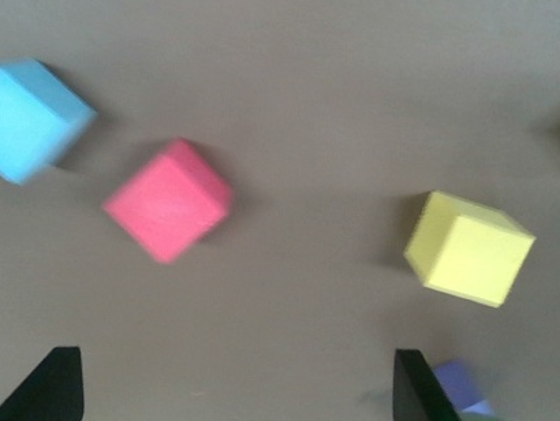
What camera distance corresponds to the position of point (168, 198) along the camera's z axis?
0.379 meters

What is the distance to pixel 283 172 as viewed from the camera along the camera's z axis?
0.435 m

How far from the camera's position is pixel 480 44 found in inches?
15.88

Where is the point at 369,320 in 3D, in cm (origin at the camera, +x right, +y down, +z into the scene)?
(8.0, 9.8, 48.3)

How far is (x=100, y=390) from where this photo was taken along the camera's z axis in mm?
504

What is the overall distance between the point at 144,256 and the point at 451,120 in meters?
0.280

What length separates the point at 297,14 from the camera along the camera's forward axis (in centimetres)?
39.3

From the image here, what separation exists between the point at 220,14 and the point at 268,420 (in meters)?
0.372

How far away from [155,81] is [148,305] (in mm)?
198

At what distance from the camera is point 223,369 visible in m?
0.497

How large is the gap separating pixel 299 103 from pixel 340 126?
0.125 ft

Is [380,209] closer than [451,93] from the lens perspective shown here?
No

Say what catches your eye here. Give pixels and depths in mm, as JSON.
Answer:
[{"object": "red block", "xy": [170, 200], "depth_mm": 379}]

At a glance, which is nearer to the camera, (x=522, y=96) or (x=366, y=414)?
(x=522, y=96)

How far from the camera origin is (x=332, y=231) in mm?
453

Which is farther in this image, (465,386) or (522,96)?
(465,386)

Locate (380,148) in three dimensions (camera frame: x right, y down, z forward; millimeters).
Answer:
(81, -51, 430)

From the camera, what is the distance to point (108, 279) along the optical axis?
1.526ft
